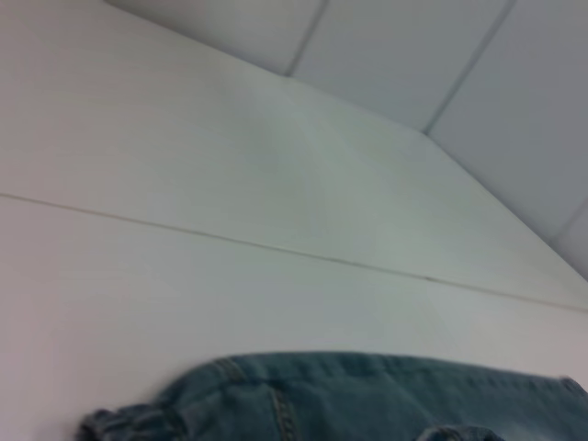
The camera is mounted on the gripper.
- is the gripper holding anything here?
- nothing that can be seen
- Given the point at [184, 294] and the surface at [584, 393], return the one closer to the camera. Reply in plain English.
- It looks like the point at [184, 294] is nearer.
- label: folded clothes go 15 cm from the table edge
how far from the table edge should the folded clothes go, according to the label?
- the label says they should go 15 cm from the table edge.
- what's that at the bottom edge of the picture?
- it's a piece of blue denim clothing with visible stitching.
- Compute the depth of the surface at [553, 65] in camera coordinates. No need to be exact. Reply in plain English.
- The surface at [553, 65] sits about 1077 millimetres away.
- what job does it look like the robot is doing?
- it's not clear from this view, but it may be handling or folding a piece of clothing.
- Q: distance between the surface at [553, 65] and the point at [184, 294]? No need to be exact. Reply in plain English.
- About 977 millimetres, straight-line.
